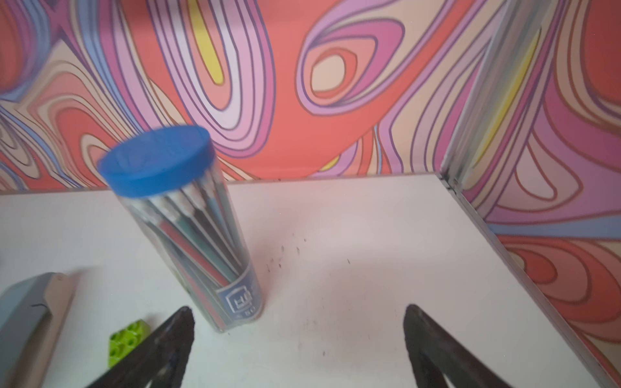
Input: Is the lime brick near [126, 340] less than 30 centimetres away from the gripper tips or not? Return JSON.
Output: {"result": true}
